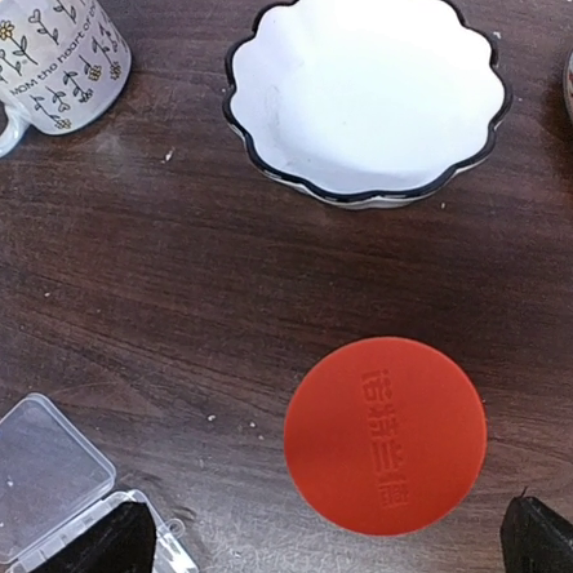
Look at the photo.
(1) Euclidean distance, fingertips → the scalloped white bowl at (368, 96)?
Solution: 21.5 centimeters
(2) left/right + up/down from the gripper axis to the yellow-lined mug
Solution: 15.0 centimeters left, 13.8 centimeters up
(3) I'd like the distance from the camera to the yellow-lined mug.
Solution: 17.8 centimeters
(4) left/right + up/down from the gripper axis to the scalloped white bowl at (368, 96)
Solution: 2.4 centimeters right, 10.0 centimeters up
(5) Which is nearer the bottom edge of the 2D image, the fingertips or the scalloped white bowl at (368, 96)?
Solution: the fingertips
